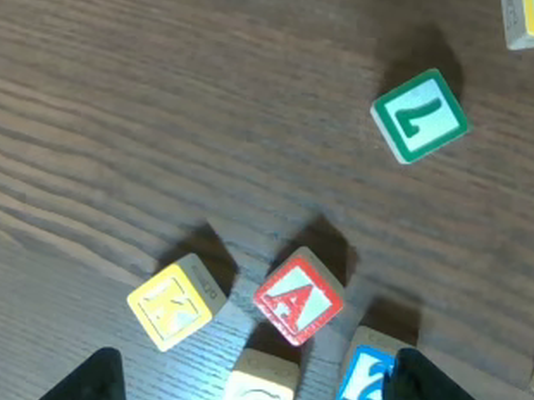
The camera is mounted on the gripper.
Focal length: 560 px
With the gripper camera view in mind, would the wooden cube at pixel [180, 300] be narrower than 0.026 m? No
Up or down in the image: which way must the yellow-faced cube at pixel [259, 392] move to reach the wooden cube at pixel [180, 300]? Up
